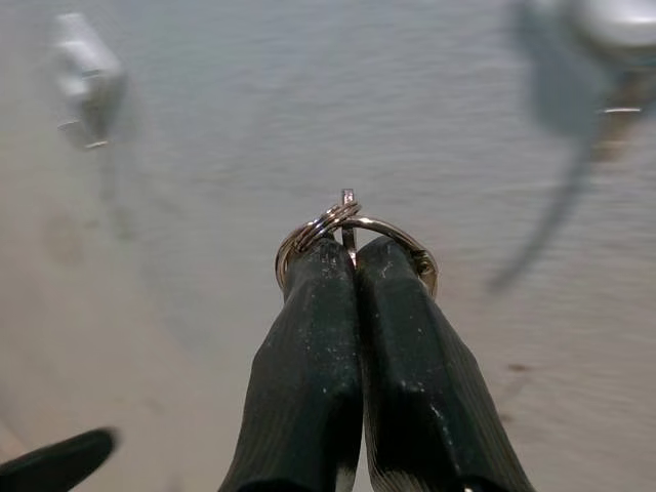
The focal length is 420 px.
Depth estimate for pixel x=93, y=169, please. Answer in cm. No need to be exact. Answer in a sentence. Its depth is about 28 centimeters.
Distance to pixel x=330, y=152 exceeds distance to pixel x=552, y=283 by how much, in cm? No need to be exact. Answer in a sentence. My estimate is 3 centimeters.
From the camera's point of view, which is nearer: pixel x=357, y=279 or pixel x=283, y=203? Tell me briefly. Looks like pixel x=357, y=279.
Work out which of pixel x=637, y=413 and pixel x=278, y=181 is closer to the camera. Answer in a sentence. It looks like pixel x=637, y=413 is nearer.
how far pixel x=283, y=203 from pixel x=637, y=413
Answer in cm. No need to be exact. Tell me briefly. Around 15 centimeters.
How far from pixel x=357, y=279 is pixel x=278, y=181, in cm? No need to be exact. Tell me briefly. Approximately 11 centimeters.
